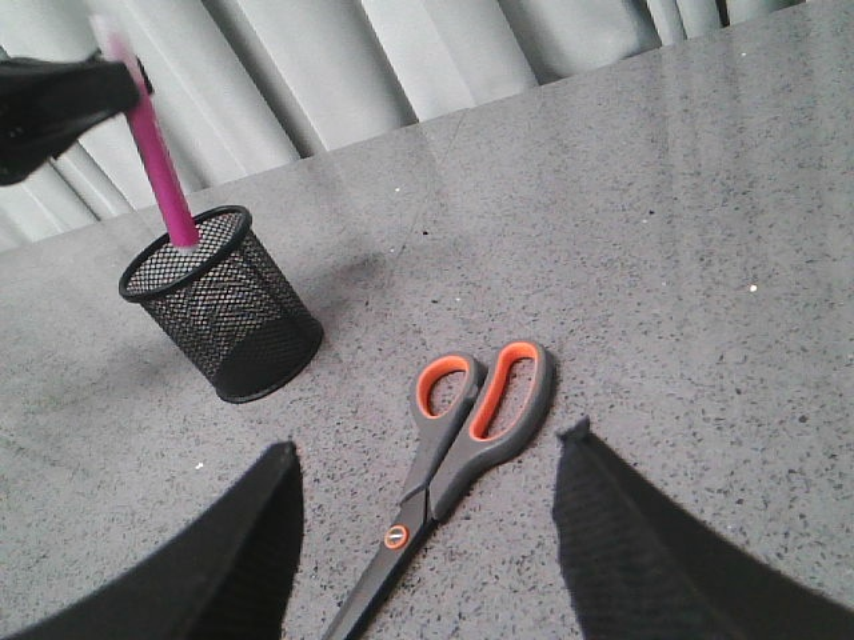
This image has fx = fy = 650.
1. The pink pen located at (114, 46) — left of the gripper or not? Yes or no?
yes
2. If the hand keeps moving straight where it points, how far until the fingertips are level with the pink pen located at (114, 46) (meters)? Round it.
~0.27 m
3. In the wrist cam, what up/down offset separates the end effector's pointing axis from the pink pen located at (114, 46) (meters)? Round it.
up by 0.08 m
